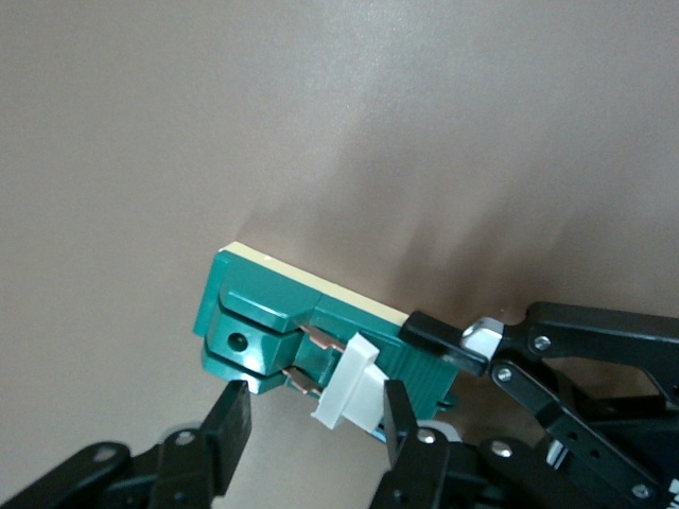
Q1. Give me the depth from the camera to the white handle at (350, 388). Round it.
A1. around 0.16 meters

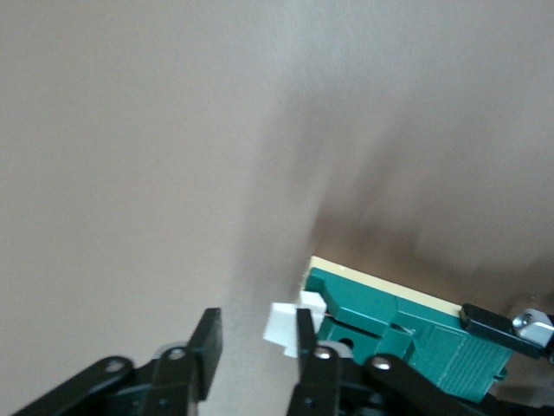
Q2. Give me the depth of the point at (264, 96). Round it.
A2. around 0.19 meters

